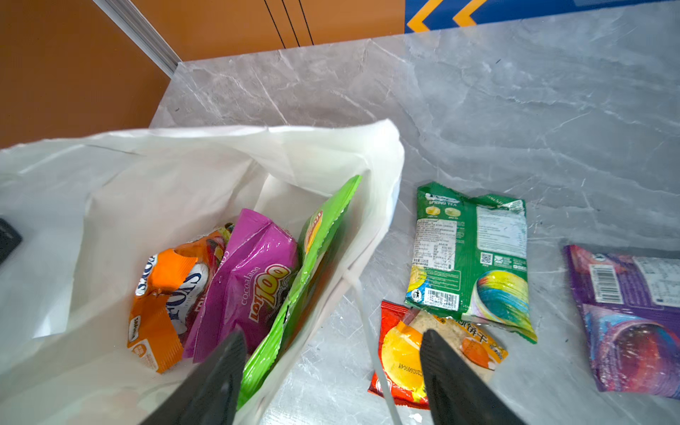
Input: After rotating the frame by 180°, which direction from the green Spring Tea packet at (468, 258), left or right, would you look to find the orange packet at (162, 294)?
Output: right
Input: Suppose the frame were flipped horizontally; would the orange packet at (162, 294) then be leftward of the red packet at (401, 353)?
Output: no
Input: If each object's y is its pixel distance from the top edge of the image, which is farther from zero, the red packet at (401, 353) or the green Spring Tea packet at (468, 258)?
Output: the red packet
